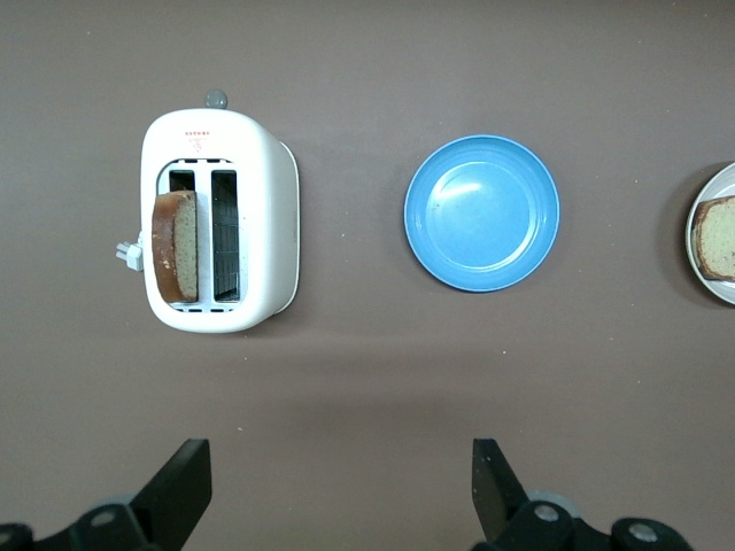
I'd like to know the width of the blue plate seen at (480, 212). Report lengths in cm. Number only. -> 19.7
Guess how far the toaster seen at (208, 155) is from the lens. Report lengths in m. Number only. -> 0.427
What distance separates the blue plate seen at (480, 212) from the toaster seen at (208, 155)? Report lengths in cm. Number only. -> 33.9
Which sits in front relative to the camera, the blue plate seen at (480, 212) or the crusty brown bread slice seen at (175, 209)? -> crusty brown bread slice
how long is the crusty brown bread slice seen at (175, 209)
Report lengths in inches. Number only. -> 3.9
